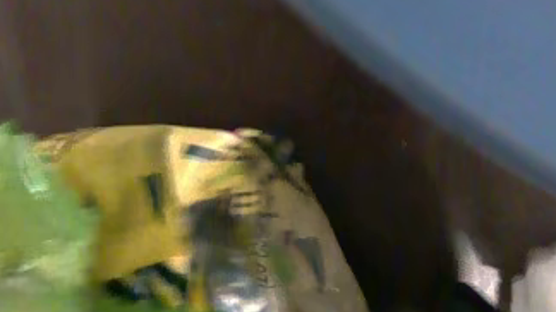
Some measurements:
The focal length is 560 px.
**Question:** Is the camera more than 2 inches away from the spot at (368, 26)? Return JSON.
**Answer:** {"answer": true}

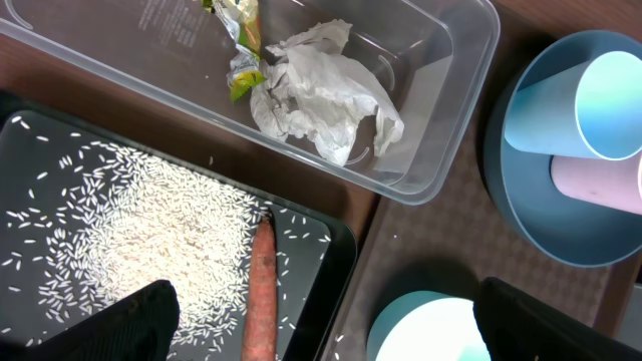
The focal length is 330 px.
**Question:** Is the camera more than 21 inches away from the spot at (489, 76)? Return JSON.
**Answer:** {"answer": false}

